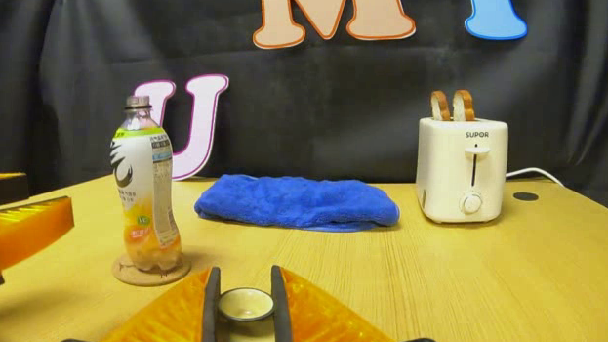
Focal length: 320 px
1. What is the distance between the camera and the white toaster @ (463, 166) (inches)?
16.2 inches.
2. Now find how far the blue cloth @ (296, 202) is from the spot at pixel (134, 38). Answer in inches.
27.1 inches.
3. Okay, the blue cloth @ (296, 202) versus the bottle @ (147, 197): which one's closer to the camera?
The bottle.
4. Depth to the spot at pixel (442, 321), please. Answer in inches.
9.0 inches.
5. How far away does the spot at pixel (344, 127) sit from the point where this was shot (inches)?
27.3 inches.
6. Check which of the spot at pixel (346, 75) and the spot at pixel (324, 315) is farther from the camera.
The spot at pixel (346, 75).
